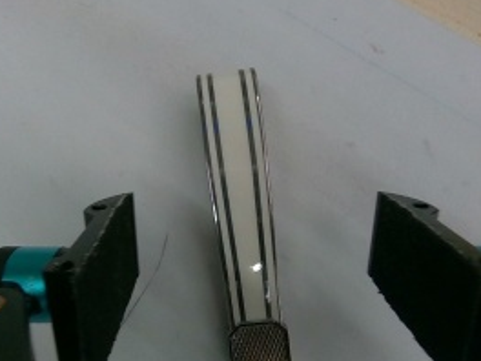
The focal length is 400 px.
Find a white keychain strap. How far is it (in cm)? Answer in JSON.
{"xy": [237, 197], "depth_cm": 11.5}
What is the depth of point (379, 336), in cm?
11.4
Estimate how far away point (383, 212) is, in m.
0.089
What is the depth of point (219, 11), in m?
0.137
